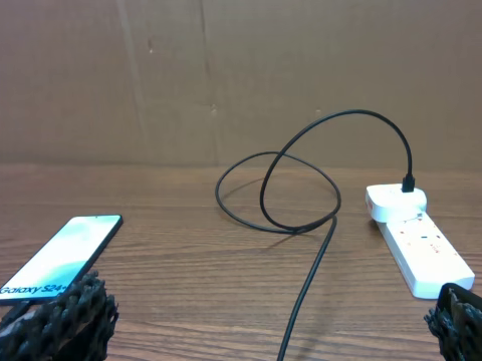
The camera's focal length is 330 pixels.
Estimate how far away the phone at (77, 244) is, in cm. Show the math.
True size ≈ 15.4 cm
Edges: (21, 301), (109, 214)
Size in pixels = √((109 - 21)² + (301 - 214)²) = 124 px
Depth = focal length × true size / size in pixels = 330 × 15.4 / 124 = 41.0 cm
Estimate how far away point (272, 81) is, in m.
0.575
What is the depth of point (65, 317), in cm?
7.3
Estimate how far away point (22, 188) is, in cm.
58.1
